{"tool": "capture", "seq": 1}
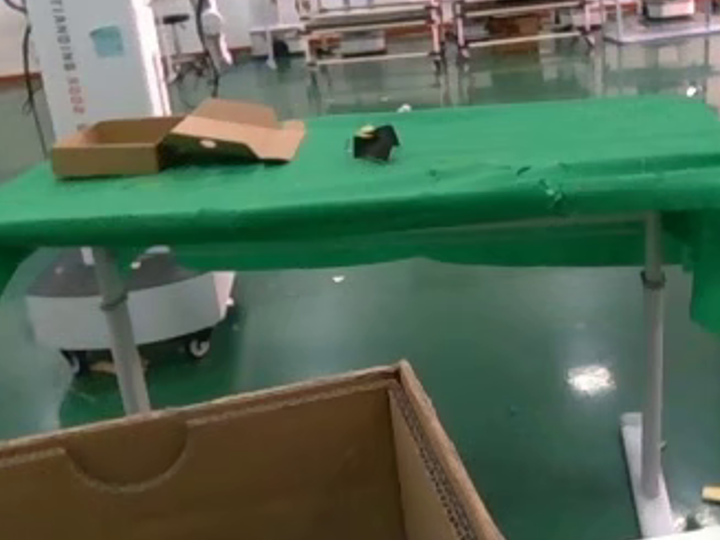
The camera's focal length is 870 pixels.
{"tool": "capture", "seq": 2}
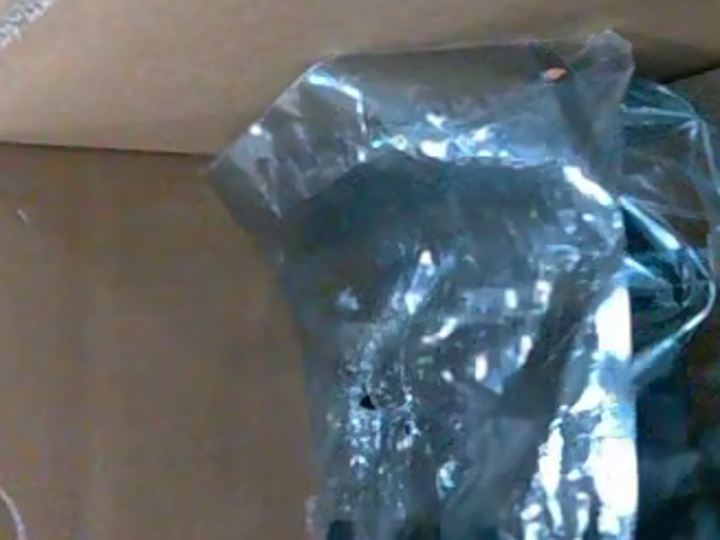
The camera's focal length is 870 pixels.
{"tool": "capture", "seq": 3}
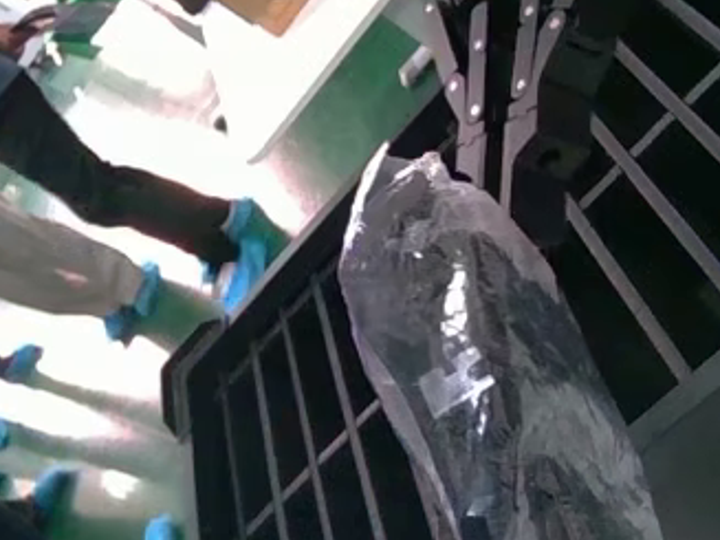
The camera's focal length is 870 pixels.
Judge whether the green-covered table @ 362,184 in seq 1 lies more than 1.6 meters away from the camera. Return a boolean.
False
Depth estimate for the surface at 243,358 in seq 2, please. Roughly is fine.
0.3 meters.
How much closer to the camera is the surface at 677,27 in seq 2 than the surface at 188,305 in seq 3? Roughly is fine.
2.6 meters.
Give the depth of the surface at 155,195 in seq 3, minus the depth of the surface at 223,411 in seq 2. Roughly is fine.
2.1 meters.
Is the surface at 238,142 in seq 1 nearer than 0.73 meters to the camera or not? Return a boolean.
False
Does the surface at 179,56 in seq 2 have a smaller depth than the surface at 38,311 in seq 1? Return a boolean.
True
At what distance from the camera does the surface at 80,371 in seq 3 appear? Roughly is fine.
3.2 meters.
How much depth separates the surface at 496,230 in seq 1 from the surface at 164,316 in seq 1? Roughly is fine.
0.9 meters.
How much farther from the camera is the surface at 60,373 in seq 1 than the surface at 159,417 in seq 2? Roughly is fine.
2.2 meters.
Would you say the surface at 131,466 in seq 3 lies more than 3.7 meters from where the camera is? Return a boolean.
False
